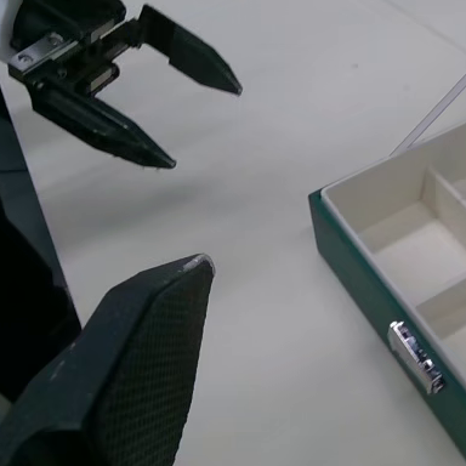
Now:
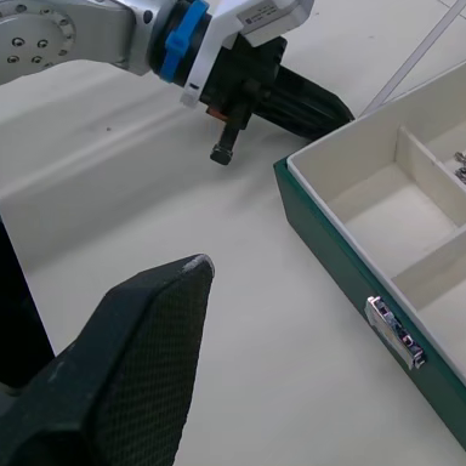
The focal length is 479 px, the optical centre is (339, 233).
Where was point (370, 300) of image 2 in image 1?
[393, 325]
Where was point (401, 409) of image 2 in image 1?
[418, 436]
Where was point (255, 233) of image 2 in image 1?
[286, 260]
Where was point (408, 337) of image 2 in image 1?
[428, 362]
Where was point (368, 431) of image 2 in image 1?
[385, 456]
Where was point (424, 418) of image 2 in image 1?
[441, 446]
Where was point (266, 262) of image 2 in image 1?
[295, 288]
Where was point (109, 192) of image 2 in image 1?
[152, 215]
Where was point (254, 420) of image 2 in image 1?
[275, 438]
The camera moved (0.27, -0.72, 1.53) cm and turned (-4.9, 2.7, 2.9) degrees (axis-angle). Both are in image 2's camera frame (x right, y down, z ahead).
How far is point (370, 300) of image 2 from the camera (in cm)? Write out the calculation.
Same point in image 1: (393, 325)
Lens distortion: small
Corrected for the turn = (393, 325) rotated by (4.9, -2.7, -2.9) degrees = (373, 281)
Parallax in y = 281 − 300 = -19 px
Pixels from centre = 281 − 233 = 48 px
Depth = (focal length × move down − pixels from centre × move ahead) ÷ parallax = (479 × (-0.72) − 48 × 1.53) ÷ (-19) = (-344.88 − 73.44) ÷ (-19) = -418.32 ÷ (-19) = 22.0 cm
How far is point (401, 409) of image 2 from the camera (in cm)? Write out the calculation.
Same point in image 1: (418, 436)
Lens distortion: small
Corrected for the turn = (418, 436) rotated by (4.9, -2.7, -2.9) degrees = (402, 385)
Parallax in y = 385 − 409 = -24 px
Pixels from centre = 385 − 233 = 152 px
Depth = (focal length × move down − pixels from centre × move ahead) ÷ parallax = (479 × (-0.72) − 152 × 1.53) ÷ (-24) = (-344.88 − 232.56) ÷ (-24) = -577.44 ÷ (-24) = 24.1 cm
